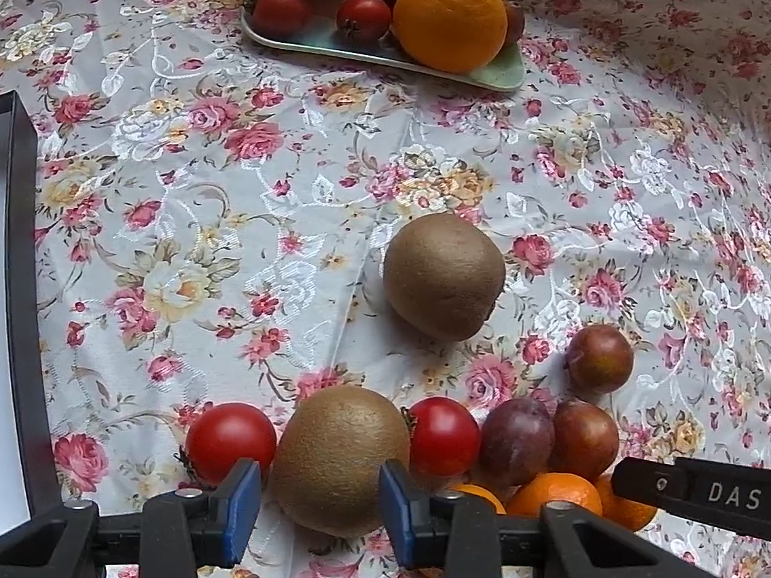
Out of the floral cloth and the kiwi at (444, 272), closest to the camera is the kiwi.
The kiwi at (444, 272) measures 0.05 m across.
